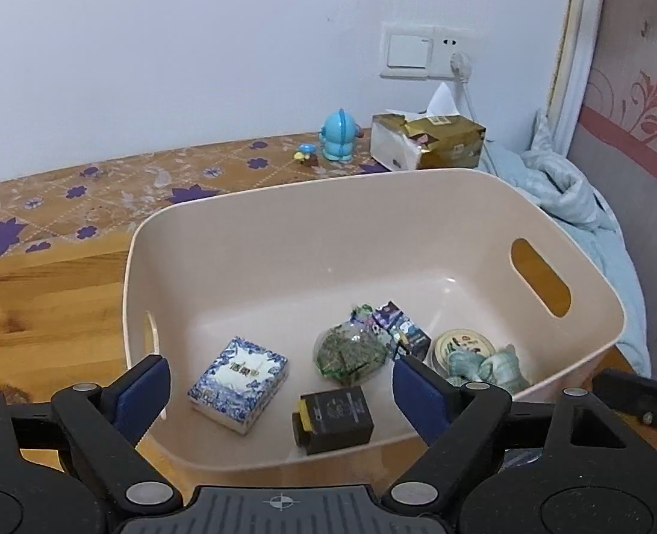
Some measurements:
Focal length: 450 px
**Question:** which one closer to camera, the small blue carton at pixel <398, 331> or the gold tissue box at pixel <429, 141>?
(A) the small blue carton
(B) the gold tissue box
**Answer:** (A) the small blue carton

**Question:** Check which of the beige plastic bin at pixel <344, 204> and the blue-and-white patterned box at pixel <239, 383> is farther from the camera.
(A) the blue-and-white patterned box
(B) the beige plastic bin
**Answer:** (B) the beige plastic bin

**Question:** Estimate the camera's range to the black box at pixel <335, 415>.
(A) 27 centimetres
(B) 3 centimetres
(C) 7 centimetres
(D) 13 centimetres
**Answer:** (A) 27 centimetres

**Question:** depth of the round tin at pixel <462, 341>
(A) 16 centimetres
(B) 35 centimetres
**Answer:** (B) 35 centimetres

**Question:** What's the depth to the surface at <169, 358>?
(A) 30 centimetres
(B) 15 centimetres
(C) 60 centimetres
**Answer:** (A) 30 centimetres

